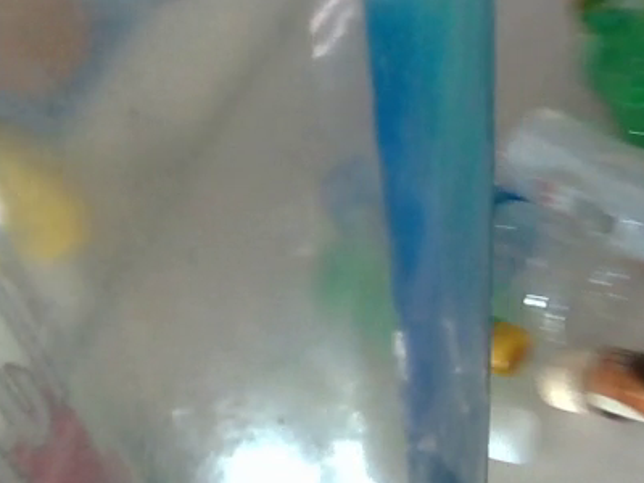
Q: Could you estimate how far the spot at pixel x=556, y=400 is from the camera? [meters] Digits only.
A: 0.338
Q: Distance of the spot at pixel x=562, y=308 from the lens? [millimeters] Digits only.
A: 333
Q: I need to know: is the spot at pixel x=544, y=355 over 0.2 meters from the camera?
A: yes
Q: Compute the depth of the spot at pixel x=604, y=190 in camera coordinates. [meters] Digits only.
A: 0.346
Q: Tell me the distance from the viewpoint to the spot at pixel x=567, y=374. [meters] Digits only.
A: 0.331
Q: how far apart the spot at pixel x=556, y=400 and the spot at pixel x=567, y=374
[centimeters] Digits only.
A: 1.7
